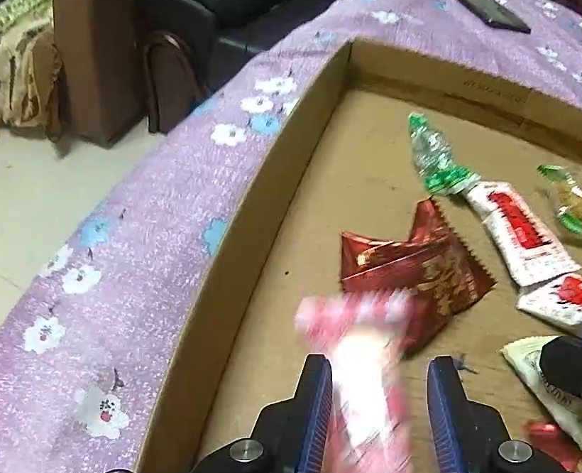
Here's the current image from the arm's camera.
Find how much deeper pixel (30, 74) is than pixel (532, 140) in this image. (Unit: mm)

914 millimetres.

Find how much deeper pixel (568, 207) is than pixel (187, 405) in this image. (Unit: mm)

83 millimetres.

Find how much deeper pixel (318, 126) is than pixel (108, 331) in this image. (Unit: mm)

82 millimetres.

